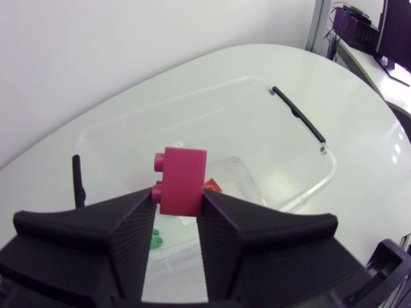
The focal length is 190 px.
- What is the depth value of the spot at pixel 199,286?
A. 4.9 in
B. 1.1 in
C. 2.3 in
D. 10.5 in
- D
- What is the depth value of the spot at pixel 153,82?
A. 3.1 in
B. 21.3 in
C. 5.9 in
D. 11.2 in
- B
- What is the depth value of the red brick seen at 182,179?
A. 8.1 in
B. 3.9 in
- B
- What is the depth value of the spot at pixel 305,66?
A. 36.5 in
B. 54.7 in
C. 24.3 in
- C
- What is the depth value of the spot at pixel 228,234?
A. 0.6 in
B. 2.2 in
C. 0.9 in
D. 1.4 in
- B
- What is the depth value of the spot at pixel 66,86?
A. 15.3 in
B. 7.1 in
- A
